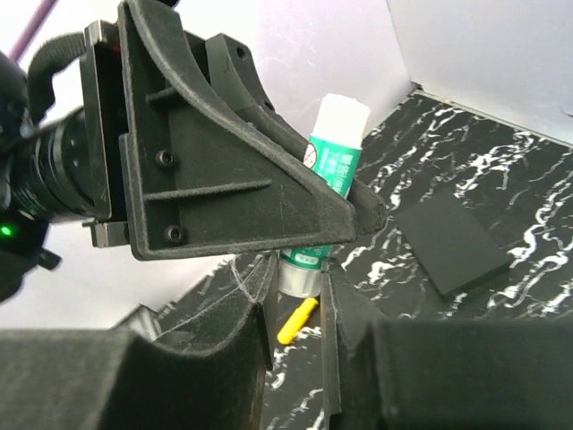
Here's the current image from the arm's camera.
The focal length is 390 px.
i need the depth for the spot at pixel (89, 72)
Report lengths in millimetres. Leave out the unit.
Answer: 159
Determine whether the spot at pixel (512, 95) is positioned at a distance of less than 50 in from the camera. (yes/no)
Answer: yes
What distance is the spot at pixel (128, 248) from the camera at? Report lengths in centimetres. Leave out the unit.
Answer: 72.2
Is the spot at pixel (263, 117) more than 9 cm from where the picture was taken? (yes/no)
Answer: yes
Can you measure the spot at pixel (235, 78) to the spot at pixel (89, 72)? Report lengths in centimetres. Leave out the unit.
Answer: 5.9
